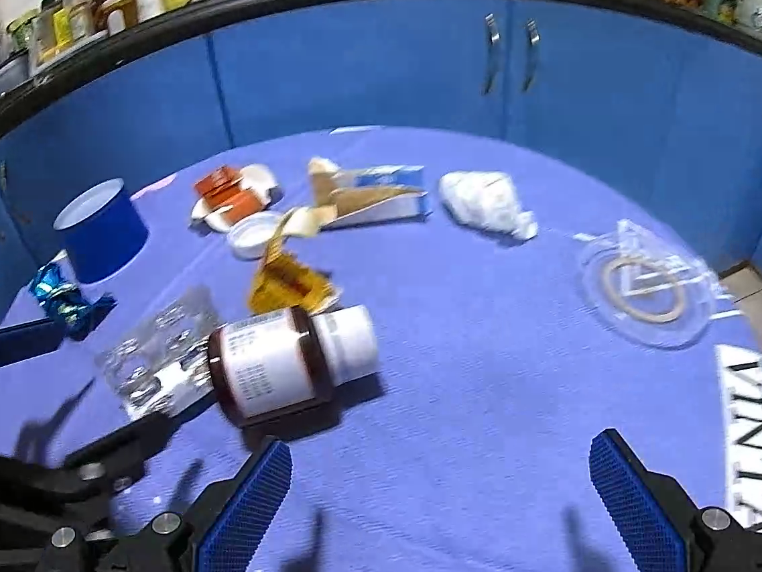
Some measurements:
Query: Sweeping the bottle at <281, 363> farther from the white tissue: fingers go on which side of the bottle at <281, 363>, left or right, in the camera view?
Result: right
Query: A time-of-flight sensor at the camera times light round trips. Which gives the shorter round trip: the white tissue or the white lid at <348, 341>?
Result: the white lid
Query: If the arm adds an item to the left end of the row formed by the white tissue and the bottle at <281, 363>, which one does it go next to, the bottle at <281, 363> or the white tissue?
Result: the bottle
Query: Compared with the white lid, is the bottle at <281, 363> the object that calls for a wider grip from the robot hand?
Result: yes
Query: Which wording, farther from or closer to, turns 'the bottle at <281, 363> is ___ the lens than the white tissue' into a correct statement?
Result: closer to
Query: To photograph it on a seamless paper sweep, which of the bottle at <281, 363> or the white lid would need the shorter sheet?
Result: the white lid
